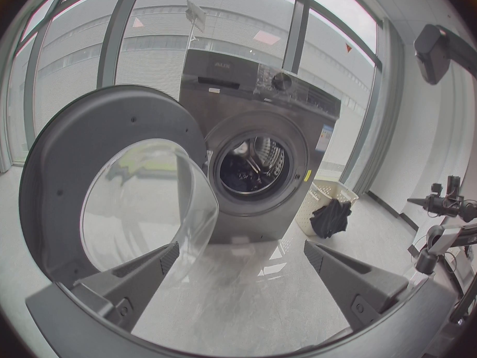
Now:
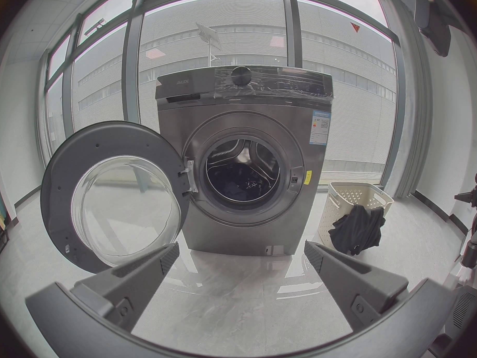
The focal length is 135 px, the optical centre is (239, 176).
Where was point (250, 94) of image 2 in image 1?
[285, 100]
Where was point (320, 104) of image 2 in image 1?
[329, 120]
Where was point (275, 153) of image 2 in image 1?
[290, 153]
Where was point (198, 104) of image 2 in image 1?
[233, 94]
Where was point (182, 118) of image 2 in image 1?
[212, 104]
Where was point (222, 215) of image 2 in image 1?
[229, 207]
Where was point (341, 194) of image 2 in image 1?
[319, 189]
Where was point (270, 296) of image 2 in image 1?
[270, 277]
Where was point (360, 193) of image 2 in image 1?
[330, 189]
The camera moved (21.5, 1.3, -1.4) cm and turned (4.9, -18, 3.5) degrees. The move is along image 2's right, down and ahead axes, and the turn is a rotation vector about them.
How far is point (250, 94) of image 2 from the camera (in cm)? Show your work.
Match in image 1: (285, 100)
Lens distortion: too large to triangulate
Depth ≈ 35.5 cm
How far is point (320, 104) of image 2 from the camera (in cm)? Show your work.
Match in image 1: (329, 120)
Lens distortion: too large to triangulate
Depth ≈ 35.1 cm
